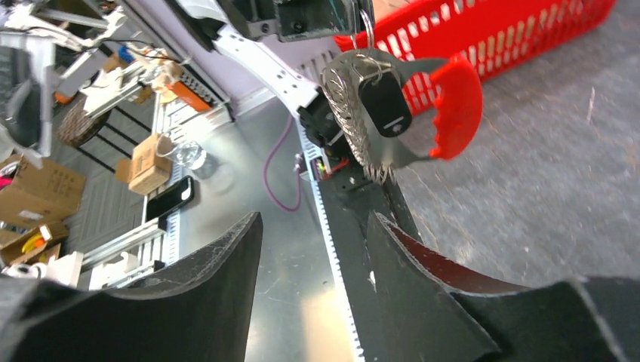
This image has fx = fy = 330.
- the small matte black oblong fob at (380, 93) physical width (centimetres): 2.2
